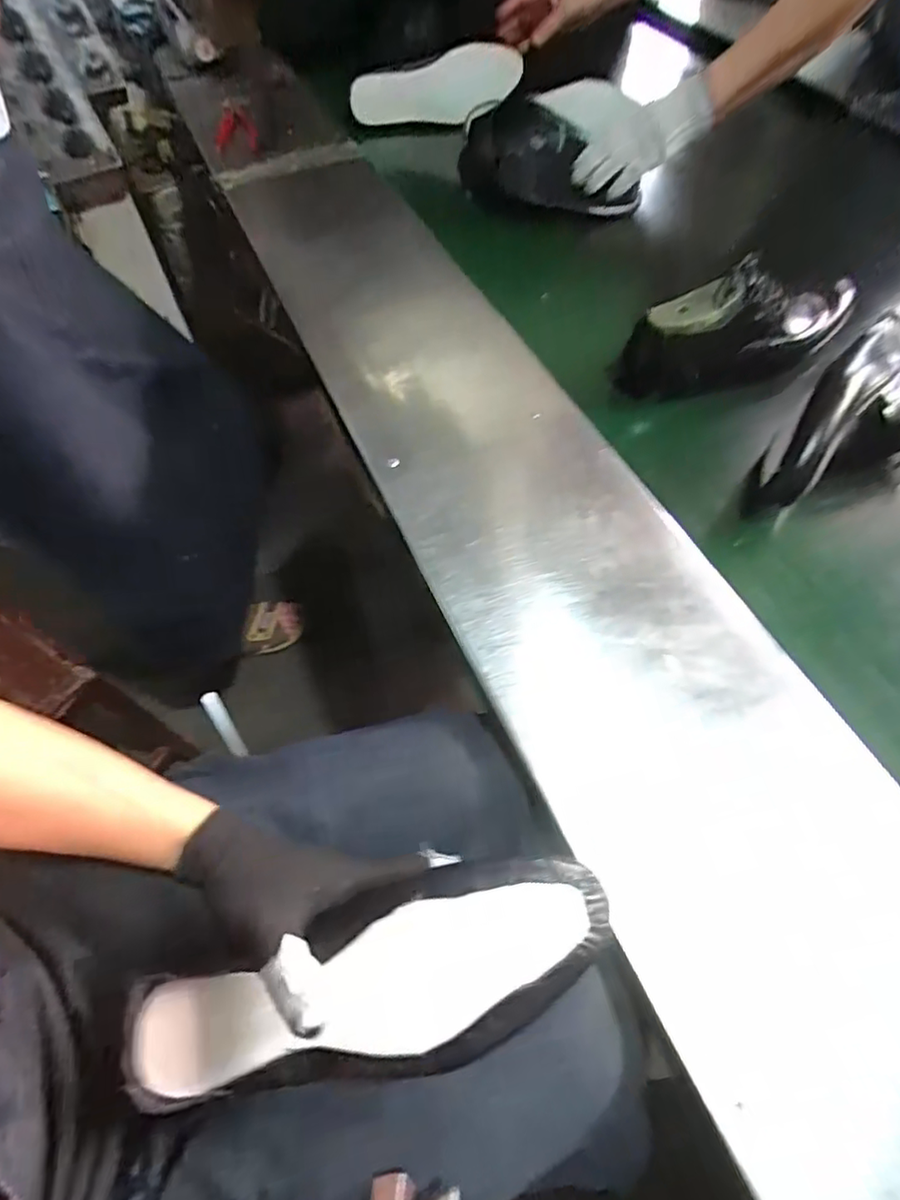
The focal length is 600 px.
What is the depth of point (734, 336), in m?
0.620
